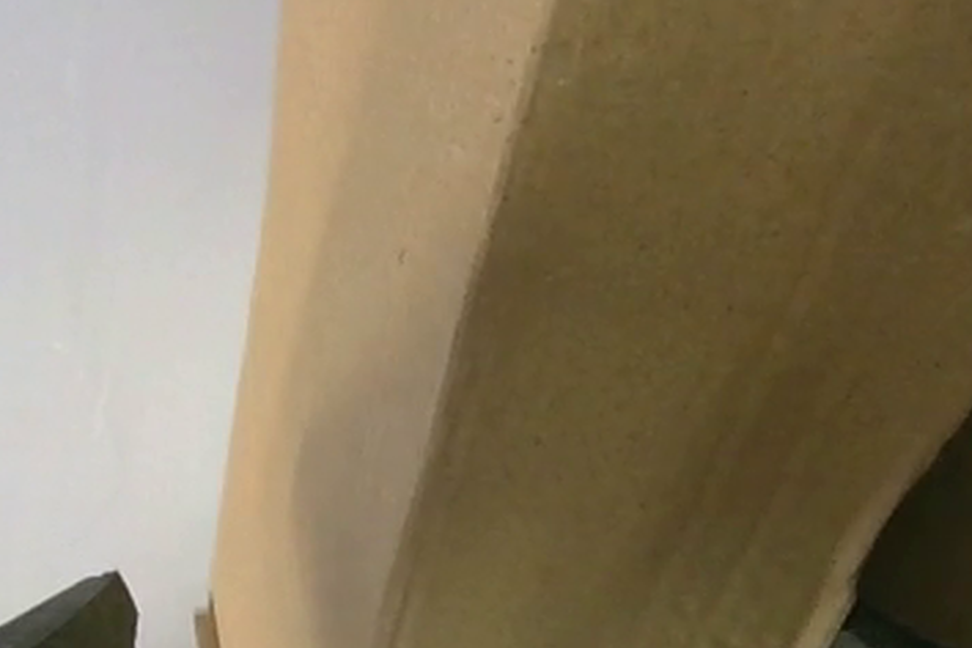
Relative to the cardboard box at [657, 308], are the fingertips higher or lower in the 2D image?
lower
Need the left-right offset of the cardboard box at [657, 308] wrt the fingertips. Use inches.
right 0.8 inches
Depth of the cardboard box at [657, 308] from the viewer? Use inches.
3.9 inches
